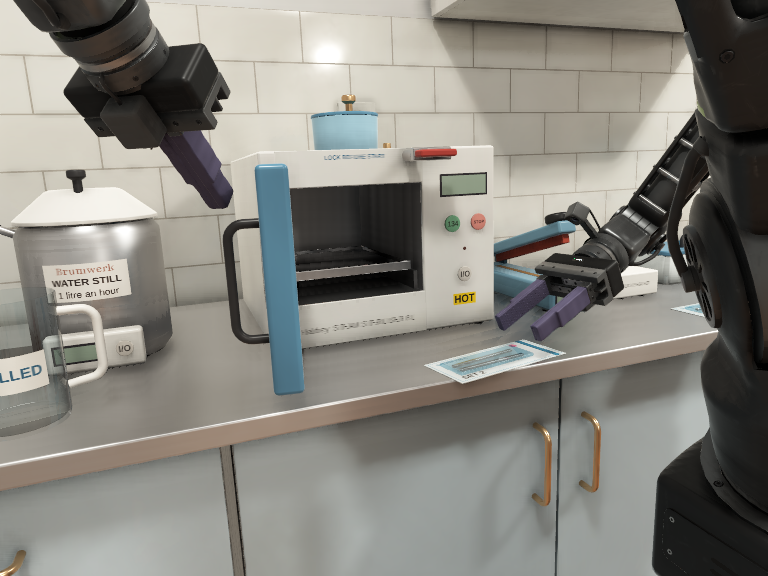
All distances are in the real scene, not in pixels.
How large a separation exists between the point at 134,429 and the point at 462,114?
3.290 ft

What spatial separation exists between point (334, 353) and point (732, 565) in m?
0.538

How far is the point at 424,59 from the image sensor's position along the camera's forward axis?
1.227 metres

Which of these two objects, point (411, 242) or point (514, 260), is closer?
point (411, 242)

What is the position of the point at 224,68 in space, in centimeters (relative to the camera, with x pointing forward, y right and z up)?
(108.7, -31.5, 43.4)

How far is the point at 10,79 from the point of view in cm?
96.8

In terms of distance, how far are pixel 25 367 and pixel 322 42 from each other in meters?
0.867

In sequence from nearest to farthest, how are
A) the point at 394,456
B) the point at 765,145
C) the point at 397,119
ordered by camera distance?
the point at 765,145 → the point at 394,456 → the point at 397,119

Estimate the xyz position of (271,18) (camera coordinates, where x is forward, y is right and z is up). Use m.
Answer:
(1.101, -0.225, 0.539)

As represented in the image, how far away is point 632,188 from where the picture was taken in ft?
4.916

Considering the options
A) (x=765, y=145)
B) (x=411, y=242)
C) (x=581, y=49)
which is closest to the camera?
(x=765, y=145)

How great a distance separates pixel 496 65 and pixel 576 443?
0.895 m

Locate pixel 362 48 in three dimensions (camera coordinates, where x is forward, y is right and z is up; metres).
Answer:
(1.175, -0.046, 0.512)

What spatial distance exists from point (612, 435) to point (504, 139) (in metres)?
0.773

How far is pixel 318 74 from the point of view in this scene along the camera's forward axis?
115.2 centimetres

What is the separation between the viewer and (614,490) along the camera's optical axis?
84.8cm

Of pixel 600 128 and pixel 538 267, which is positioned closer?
pixel 538 267

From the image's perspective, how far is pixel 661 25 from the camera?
1.366 meters

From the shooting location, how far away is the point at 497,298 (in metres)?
1.080

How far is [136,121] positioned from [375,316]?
1.574 feet

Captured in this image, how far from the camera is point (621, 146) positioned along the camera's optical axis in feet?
4.788

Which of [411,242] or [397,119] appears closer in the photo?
[411,242]

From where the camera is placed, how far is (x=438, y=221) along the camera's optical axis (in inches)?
32.87
